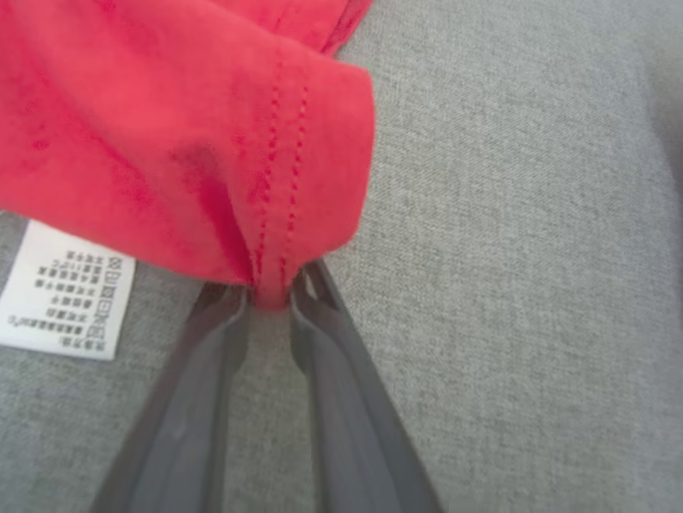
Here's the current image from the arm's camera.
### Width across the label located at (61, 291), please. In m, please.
Close to 0.027 m.

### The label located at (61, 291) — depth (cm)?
9.3 cm, roughly.

